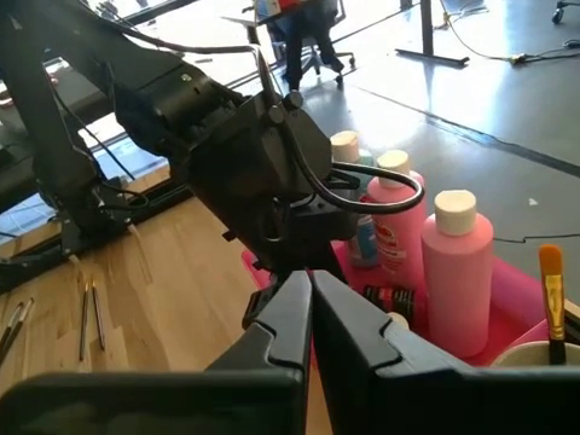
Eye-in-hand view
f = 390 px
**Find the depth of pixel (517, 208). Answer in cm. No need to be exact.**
Approx. 164 centimeters.

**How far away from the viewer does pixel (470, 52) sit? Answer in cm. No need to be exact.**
Approx. 295 centimeters.

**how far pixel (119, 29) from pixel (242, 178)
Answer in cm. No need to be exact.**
Approx. 18 centimeters.

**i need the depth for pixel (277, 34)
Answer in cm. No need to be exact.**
Approx. 249 centimeters.

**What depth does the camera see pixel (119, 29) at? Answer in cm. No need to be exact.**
Approx. 32 centimeters.

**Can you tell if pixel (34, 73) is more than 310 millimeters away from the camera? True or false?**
True.

